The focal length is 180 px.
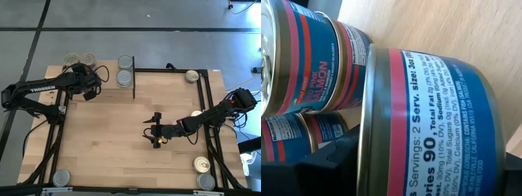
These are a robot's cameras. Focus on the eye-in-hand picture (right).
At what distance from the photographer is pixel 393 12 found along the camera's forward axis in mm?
147

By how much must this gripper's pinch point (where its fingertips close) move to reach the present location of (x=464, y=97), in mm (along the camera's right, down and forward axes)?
(18, -20, -46)

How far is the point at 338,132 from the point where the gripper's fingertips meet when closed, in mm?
86

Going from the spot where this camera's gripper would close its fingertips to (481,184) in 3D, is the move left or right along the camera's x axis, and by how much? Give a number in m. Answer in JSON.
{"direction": "right", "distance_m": 0.020}

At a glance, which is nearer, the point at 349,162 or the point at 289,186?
the point at 289,186

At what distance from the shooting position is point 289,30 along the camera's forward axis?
0.099 m

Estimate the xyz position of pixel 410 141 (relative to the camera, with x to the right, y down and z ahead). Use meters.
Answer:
(0.006, 0.013, 0.054)

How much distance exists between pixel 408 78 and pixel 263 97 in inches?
4.02

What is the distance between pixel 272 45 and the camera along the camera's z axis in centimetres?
10.4

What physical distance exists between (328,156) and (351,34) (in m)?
0.105

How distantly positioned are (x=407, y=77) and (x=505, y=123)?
0.071 m

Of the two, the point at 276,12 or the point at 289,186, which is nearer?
the point at 289,186

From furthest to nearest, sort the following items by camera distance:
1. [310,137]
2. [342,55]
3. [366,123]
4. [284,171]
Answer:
[310,137], [342,55], [366,123], [284,171]

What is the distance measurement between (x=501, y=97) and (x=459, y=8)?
6.2cm

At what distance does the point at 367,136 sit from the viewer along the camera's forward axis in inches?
2.11

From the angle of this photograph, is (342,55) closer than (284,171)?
No

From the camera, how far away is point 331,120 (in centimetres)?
17.0

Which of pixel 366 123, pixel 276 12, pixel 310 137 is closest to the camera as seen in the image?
pixel 366 123

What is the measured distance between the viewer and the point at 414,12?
0.442 feet

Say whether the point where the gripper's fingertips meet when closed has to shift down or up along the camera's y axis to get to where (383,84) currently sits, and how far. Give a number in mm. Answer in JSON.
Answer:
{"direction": "up", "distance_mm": 25}

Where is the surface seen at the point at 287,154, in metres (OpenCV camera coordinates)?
(-0.079, 0.042, 0.130)

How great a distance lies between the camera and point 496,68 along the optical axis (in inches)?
3.99

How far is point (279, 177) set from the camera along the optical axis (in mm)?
34

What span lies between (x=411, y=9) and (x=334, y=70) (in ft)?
0.247

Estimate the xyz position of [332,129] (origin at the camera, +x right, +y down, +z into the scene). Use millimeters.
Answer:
(-56, 30, 165)

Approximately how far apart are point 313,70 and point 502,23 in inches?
4.50

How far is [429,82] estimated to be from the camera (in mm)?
64
